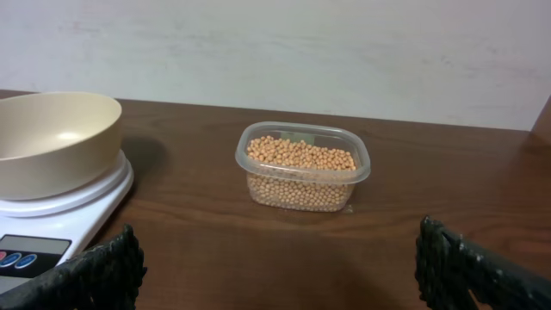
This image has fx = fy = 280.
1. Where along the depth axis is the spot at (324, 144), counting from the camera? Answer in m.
0.394 metres
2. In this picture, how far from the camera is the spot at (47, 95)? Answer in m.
0.361 metres
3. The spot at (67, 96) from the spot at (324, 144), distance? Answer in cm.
35.1 centimetres
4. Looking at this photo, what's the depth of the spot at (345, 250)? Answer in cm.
30.4 centimetres
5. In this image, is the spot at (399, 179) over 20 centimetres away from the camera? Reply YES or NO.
YES
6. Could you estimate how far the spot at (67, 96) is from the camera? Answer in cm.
36.7 centimetres
